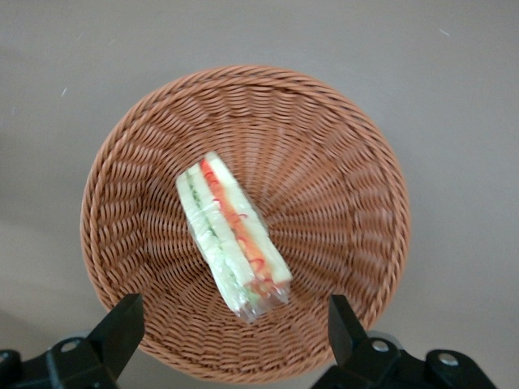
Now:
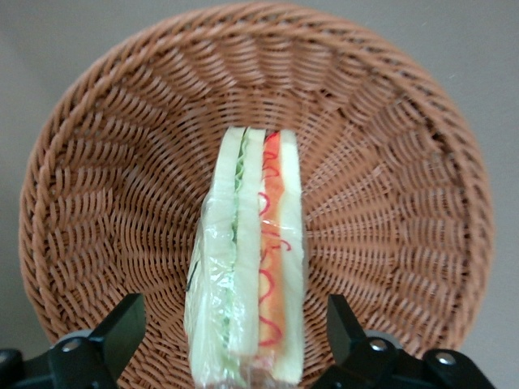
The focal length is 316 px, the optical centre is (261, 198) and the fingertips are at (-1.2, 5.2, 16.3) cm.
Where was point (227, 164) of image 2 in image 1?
[186, 199]
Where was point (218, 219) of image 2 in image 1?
[198, 230]
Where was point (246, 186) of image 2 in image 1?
[204, 202]
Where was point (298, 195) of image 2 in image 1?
[235, 185]
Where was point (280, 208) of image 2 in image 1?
[228, 199]
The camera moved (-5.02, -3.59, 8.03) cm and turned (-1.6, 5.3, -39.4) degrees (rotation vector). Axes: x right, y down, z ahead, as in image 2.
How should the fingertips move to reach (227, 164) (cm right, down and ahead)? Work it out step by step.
In image 1: (186, 199)
Lens distortion: small
With the camera's turn undone = (186, 199) rotated by (1.6, -5.3, 39.4) degrees = (176, 132)
Parallax in x = 176 - 227 = -51 px
Pixels from centre = 176 - 261 = -85 px
Depth = (focal length * move right - pixels from centre * move ahead) / parallax = (316 * (-5.02) - (-85) * 8.03) / (-51) = (-1586.32 - (-682.55)) / (-51) = -903.77 / (-51) = 17.7 cm
Right of the camera = (x - centre x) * depth / focal length = (227 - 261) * 17.7 / 316 = -1.9 cm
Down from the camera = (y - centre y) * depth / focal length = (164 - 198) * 17.7 / 316 = -1.9 cm
Offset = (right, down, depth) - fingertips = (-1.9, -1.9, 17.7) - (-1.2, 5.2, 16.3) = (-0.7, -7.1, 1.4) cm
Between the fingers? no
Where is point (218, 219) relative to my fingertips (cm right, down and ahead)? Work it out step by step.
In image 1: (198, 230)
Lens distortion: small
With the camera's turn undone = (198, 230) rotated by (1.6, -5.3, 39.4) degrees = (166, 164)
Parallax in y = 164 - 219 = -55 px
Pixels from centre = 164 - 198 = -34 px
Depth = (focal length * move down - pixels from centre * move ahead) / parallax = (316 * (-3.59) - (-34) * 8.03) / (-55) = (-1134.44 - (-273.02)) / (-55) = -861.42 / (-55) = 15.7 cm
Right of the camera = (x - centre x) * depth / focal length = (218 - 261) * 15.7 / 316 = -2.1 cm
Down from the camera = (y - centre y) * depth / focal length = (219 - 198) * 15.7 / 316 = 1.0 cm
Offset = (right, down, depth) - fingertips = (-2.1, 1.0, 15.7) - (-1.2, 5.2, 16.3) = (-0.9, -4.2, -0.6) cm
Between the fingers? no
